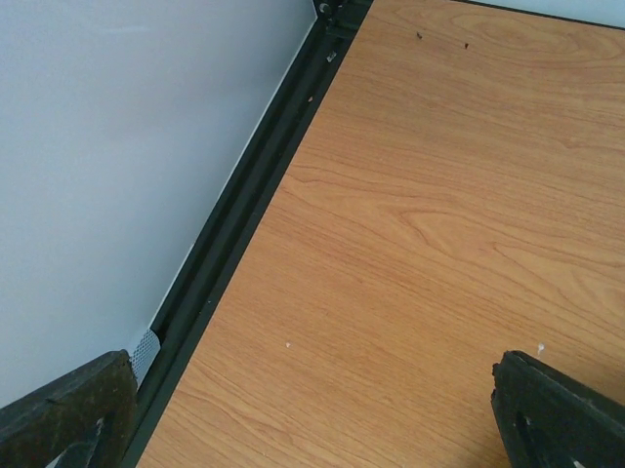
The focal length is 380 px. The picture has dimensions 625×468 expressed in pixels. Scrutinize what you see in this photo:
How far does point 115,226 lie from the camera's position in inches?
11.45

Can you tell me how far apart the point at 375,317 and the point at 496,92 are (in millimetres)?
204

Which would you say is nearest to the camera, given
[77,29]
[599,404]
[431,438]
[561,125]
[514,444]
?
[599,404]

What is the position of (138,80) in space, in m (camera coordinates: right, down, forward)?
(-0.117, -0.106, 0.259)

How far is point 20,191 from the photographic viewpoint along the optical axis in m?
0.219

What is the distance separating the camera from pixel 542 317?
10.03 inches

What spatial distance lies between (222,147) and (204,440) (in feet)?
0.826

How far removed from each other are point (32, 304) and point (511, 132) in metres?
0.367

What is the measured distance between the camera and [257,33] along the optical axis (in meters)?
0.347

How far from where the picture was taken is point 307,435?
27.0cm

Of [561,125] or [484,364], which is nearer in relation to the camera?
[484,364]

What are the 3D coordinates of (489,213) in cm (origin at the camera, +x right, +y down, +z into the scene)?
(13.3, -1.6, 28.1)

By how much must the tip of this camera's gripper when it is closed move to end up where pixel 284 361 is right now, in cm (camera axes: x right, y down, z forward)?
(-2.0, 6.1, 19.3)

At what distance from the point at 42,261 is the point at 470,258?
0.293m

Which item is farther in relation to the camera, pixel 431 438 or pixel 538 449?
pixel 431 438

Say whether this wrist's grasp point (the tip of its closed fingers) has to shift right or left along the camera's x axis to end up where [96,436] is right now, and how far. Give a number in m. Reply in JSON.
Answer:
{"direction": "left", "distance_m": 0.047}

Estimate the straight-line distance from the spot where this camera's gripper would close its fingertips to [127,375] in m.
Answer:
0.045

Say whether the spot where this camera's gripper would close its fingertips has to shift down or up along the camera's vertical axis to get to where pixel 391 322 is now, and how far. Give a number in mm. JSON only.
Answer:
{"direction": "down", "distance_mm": 29}

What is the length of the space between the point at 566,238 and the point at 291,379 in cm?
22.1

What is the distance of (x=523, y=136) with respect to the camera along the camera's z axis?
29.0cm

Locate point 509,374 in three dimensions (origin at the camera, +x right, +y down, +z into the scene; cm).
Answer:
(4.6, 3.2, 8.6)

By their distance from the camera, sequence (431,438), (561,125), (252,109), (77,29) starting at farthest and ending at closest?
(252,109) > (561,125) > (431,438) > (77,29)

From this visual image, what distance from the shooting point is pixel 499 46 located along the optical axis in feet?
1.030

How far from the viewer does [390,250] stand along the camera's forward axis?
29.2cm

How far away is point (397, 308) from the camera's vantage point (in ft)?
0.915

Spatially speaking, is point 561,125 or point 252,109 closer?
point 561,125

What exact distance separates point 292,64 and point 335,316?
272 mm
